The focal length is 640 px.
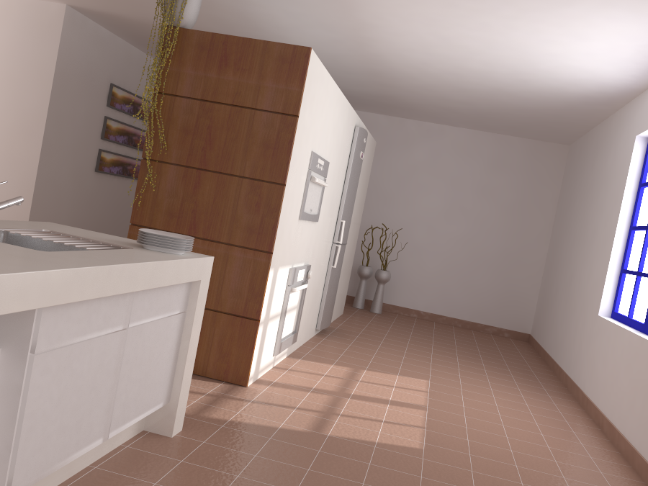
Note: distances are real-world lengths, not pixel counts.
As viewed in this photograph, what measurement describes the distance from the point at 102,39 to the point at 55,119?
1058mm

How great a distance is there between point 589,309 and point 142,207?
3.70m

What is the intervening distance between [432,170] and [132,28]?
3.95 meters

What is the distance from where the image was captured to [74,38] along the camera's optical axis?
6.02 meters

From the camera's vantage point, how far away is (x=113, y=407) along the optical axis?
2.26 meters

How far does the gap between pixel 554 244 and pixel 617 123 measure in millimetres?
2196

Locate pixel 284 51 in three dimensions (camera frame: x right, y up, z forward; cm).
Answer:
(-23, 110, 367)

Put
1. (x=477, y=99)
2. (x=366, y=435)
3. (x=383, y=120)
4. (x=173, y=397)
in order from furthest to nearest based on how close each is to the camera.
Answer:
(x=383, y=120), (x=477, y=99), (x=366, y=435), (x=173, y=397)

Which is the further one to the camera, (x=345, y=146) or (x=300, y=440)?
(x=345, y=146)

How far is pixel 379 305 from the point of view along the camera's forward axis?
7.91 metres

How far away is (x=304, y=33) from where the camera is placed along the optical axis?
17.1 feet

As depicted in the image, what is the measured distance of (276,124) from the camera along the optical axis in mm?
3687

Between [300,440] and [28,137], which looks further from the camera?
[28,137]

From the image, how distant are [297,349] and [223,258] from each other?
151cm

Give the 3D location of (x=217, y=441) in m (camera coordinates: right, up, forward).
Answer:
(-0.47, -0.88, 2.84)

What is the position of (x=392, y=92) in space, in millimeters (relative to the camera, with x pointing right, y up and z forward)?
(735, 1607, 6809)

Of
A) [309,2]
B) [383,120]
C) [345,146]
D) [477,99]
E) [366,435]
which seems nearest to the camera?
[366,435]

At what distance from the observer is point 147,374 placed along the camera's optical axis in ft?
8.16

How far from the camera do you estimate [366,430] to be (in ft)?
11.1

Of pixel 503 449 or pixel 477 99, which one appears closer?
pixel 503 449

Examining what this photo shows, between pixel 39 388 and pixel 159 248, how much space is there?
911 millimetres

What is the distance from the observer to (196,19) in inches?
151

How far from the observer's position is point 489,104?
254 inches
